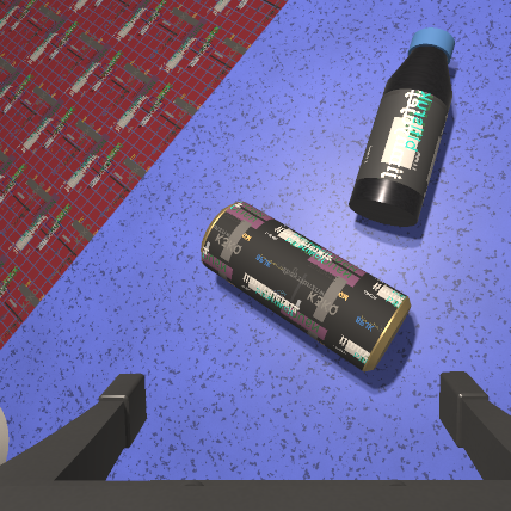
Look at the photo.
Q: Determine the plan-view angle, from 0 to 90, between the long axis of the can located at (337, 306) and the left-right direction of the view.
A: approximately 34°
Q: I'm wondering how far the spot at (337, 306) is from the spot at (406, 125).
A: approximately 4.9 inches
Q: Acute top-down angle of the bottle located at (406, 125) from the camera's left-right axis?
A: approximately 70°
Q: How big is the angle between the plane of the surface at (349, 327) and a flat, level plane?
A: approximately 21°
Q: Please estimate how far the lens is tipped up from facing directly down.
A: approximately 21°
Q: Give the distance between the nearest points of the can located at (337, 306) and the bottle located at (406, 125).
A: approximately 1.3 inches
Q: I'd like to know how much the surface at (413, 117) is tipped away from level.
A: approximately 11°
